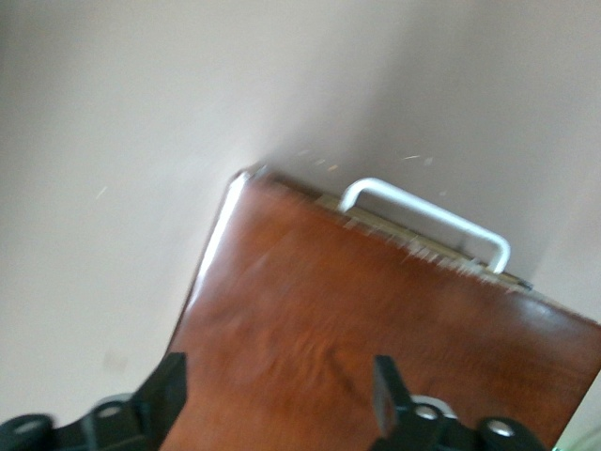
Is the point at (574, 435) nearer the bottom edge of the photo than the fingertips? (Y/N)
Y

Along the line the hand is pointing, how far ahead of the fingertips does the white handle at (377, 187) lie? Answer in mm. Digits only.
317

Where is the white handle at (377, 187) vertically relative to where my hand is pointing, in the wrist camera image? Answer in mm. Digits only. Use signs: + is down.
-89

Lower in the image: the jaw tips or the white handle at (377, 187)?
the jaw tips

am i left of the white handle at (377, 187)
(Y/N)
Y

